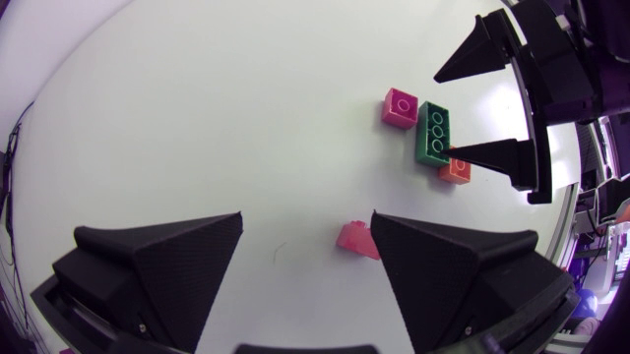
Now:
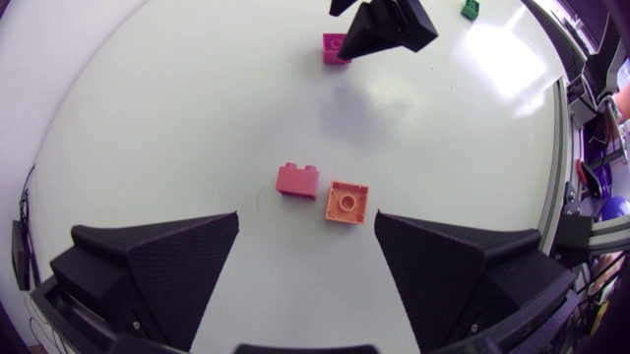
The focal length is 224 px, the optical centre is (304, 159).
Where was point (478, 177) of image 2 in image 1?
hidden
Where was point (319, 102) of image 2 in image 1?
[366, 165]
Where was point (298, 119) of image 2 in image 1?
[341, 178]
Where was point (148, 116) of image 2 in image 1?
[167, 108]
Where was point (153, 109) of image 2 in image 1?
[175, 102]
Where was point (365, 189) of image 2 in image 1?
hidden
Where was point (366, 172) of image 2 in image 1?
hidden
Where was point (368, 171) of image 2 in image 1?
hidden
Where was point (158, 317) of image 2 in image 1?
on the gripper
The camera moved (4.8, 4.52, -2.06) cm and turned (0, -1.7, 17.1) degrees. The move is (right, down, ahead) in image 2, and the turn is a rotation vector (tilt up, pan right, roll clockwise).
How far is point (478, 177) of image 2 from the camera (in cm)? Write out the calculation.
In image 1: hidden, so can't triangulate
Estimated depth ≈ 19.1 cm
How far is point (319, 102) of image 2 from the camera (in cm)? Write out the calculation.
In image 1: (366, 165)
Lens distortion: small
Corrected for the turn = (366, 165) rotated by (0, 1.7, -17.1) degrees = (372, 145)
Parallax in x = 372 - 319 = 53 px
Pixels from centre = 372 - 304 = 68 px
Depth = (focal length * move right - pixels from centre * move ahead) / parallax = (224 * 4.8 - 68 * (-2.06)) / 53 = (1075.2 - (-140.08)) / 53 = 1215.28 / 53 = 22.9 cm
